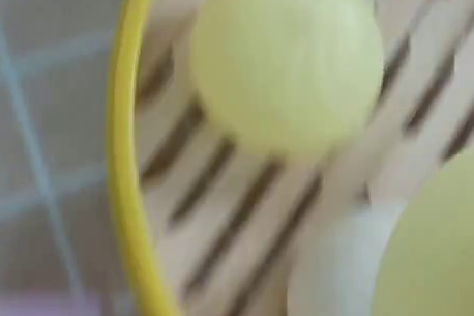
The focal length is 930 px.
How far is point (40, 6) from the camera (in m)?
0.31
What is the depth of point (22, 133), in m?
0.29
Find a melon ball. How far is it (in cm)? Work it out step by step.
Pixel: (288, 36)
Endpoints: (189, 57), (383, 57)
Size in the image = 383 - 189 = 194 px
Real size ≈ 5.4 cm
Depth = focal length × real size / size in the image = 930 × 5.4 / 194 = 25.9 cm
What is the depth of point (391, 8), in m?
0.29
